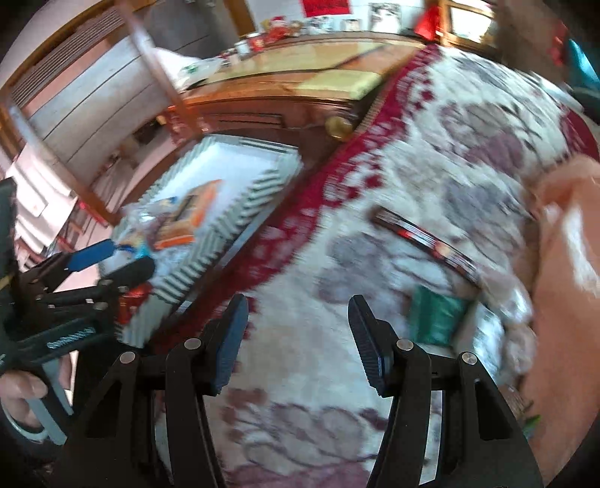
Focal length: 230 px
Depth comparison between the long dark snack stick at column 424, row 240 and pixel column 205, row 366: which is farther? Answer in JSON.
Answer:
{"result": "long dark snack stick at column 424, row 240"}
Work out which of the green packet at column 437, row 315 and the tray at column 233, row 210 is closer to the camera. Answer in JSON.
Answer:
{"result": "green packet"}
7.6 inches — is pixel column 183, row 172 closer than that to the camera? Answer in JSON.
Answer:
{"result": false}
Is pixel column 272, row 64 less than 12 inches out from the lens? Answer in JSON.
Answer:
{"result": false}
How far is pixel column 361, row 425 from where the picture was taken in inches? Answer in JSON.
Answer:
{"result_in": 5.7}
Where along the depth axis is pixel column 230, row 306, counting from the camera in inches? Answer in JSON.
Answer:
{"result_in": 4.1}
